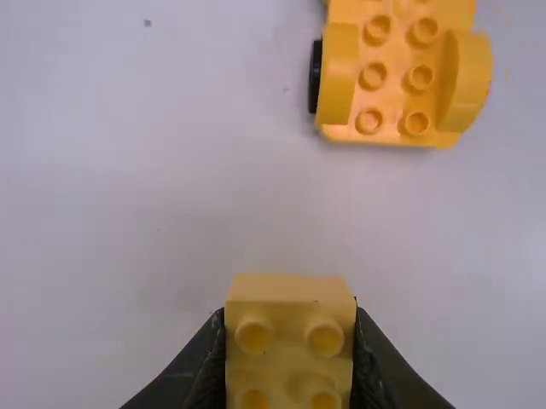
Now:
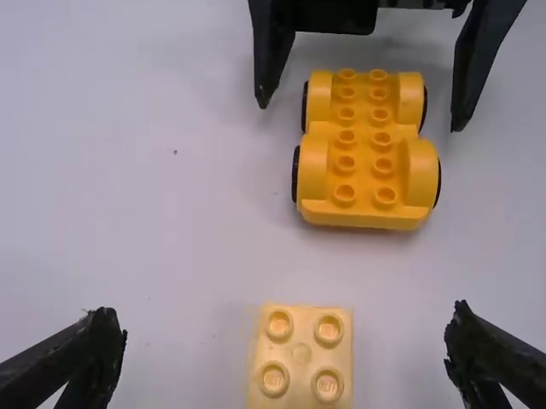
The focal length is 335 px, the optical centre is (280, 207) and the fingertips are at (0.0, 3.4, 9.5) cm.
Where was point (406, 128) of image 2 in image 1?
[460, 12]
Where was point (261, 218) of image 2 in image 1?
[273, 126]
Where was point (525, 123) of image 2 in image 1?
out of view
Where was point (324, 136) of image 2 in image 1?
[353, 31]
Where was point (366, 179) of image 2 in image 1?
[397, 93]
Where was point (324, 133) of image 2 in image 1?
[353, 25]
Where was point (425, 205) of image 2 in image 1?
[460, 131]
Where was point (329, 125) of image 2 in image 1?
[359, 4]
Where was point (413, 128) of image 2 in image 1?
[468, 14]
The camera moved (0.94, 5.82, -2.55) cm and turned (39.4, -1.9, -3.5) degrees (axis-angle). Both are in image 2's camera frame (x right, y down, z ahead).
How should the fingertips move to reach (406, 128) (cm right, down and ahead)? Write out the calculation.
Same point in image 1: (460, 12)
Lens distortion: small
With the camera's turn undone = (460, 12) rotated by (-39.4, 1.9, 3.5) degrees = (456, 270)
Shift in y = 270 - 128 = 142 px
Pixels from centre = 270 - 207 = 63 px
Depth = (focal length * move down - pixels from centre * move ahead) / shift = (335 * 5.82 - 63 * (-2.55)) / 142 = (1949.7 - (-160.65)) / 142 = 2110.35 / 142 = 14.9 cm
Right of the camera = (x - centre x) * depth / focal length = (406 - 280) * 14.9 / 335 = 5.6 cm
Down from the camera = (y - centre y) * depth / focal length = (128 - 207) * 14.9 / 335 = -3.5 cm
Offset = (right, down, depth) - fingertips = (5.6, -3.5, 14.9) - (0.0, 3.4, 9.5) = (5.6, -6.9, 5.4) cm
Between the fingers? no
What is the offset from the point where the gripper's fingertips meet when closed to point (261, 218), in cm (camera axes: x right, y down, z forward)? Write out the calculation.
Same point in image 1: (273, 126)
Lens distortion: small
With the camera's turn undone = (273, 126) rotated by (-39.4, 1.9, 3.5) degrees = (282, 369)
Shift in y = 369 - 218 = 151 px
Pixels from centre = 369 - 207 = 162 px
Depth = (focal length * move down - pixels from centre * move ahead) / shift = (335 * 5.82 - 162 * (-2.55)) / 151 = (1949.7 - (-413.1)) / 151 = 2362.8 / 151 = 15.6 cm
Right of the camera = (x - centre x) * depth / focal length = (261 - 280) * 15.6 / 335 = -0.9 cm
Down from the camera = (y - centre y) * depth / focal length = (218 - 207) * 15.6 / 335 = 0.5 cm
Offset = (right, down, depth) - fingertips = (-0.9, 0.5, 15.6) - (0.0, 3.4, 9.5) = (-0.9, -2.9, 6.1) cm
Between the fingers? no
